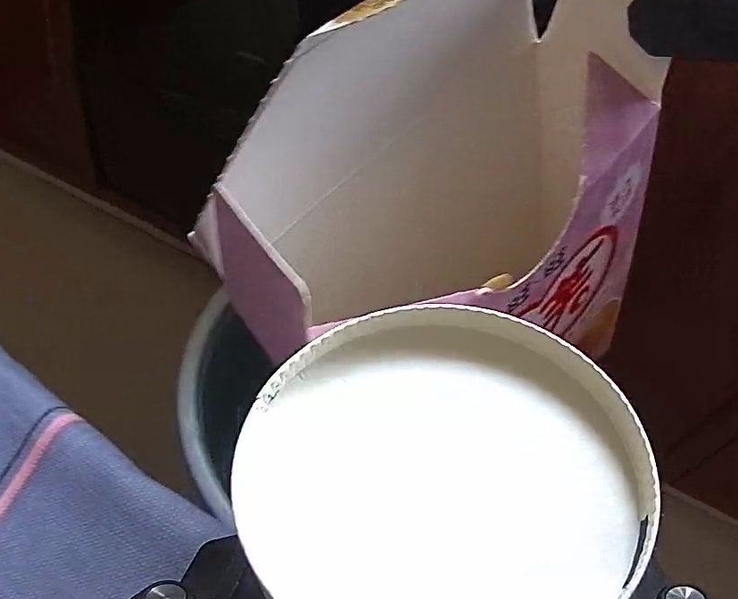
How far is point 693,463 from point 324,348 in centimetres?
69.1

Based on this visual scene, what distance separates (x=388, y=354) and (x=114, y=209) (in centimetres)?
92.4

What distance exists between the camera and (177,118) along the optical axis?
0.681 meters

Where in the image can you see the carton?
[438, 154]

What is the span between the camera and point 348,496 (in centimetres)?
7.4

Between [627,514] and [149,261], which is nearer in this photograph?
[627,514]

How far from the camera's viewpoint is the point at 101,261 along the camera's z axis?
806 mm

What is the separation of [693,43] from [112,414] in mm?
716

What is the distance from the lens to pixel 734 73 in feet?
1.063

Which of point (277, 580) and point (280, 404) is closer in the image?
point (277, 580)

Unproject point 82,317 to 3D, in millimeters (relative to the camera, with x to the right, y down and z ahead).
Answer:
(-427, 17, 738)

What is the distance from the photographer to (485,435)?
81mm

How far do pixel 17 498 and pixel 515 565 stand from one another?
0.191 meters

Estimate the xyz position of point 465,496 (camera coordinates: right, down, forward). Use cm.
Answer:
(1.4, 2.8, 7.4)

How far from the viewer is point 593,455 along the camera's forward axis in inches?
3.06

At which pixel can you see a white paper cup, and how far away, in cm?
(447, 475), 7.6 cm

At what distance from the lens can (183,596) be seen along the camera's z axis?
0.239ft

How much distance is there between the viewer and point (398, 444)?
8.0 centimetres

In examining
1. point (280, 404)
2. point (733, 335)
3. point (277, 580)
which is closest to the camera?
point (277, 580)

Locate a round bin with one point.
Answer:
[202,404]
